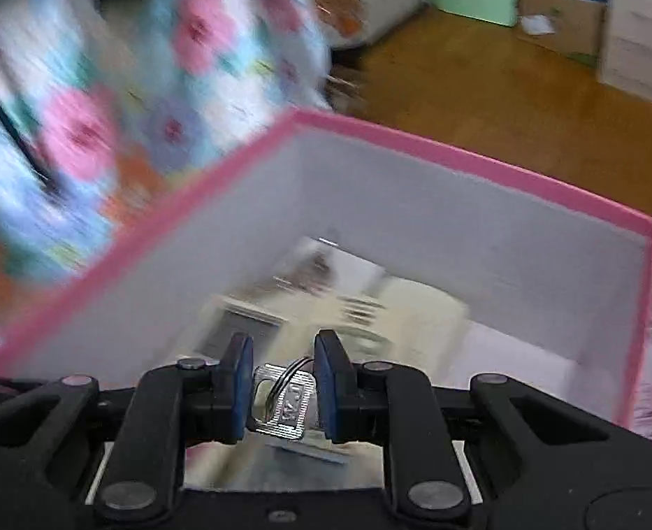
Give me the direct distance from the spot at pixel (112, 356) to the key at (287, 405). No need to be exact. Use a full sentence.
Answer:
The distance separating the spot at pixel (112, 356) and the key at (287, 405) is roughly 0.13 metres.
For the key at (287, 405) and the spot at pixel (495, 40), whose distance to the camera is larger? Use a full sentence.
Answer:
Checking the key at (287, 405) against the spot at pixel (495, 40), the farther from the camera turns out to be the spot at pixel (495, 40).
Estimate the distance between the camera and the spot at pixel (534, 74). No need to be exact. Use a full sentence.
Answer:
The z-distance from the camera to the spot at pixel (534, 74) is 1.73 metres.
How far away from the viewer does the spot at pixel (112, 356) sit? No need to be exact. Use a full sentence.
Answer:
Along the camera's viewing axis, the spot at pixel (112, 356) is 0.23 metres out.
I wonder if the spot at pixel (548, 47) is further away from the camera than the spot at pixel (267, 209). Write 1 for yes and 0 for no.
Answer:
1
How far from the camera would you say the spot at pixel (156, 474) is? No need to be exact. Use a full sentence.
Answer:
The distance between the lens and the spot at pixel (156, 474) is 0.06 metres.
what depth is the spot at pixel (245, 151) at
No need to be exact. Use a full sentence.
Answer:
The spot at pixel (245, 151) is at a depth of 0.26 metres.
